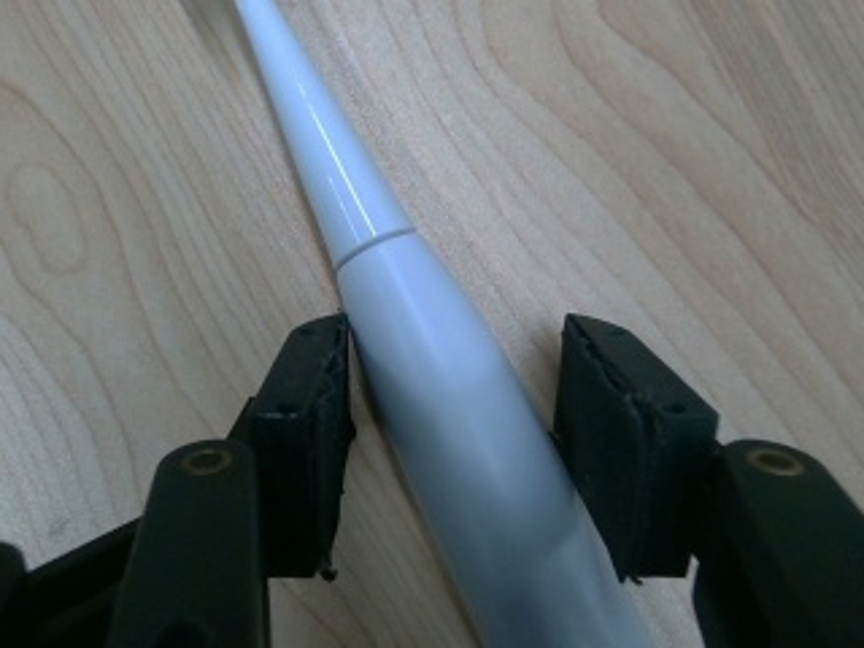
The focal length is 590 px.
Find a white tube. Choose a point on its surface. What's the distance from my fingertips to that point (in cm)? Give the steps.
Where the fingertips would meet: at (452, 368), depth ≈ 11.2 cm
White tube: at (508, 522), depth ≈ 8.2 cm
Ahead = object depth - fingertip depth = 8.2 - 11.2 = -3.0 cm
Right of the fingertips ≈ 0.6 cm
Down from the fingertips ≈ 1.9 cm
Straight-line distance = √(ahead² + right² + down²) = √((-3.0)² + 0.6² + 1.9²) = 3.6 cm
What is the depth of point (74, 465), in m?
0.110
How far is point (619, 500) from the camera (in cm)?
7.5
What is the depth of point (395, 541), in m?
0.108
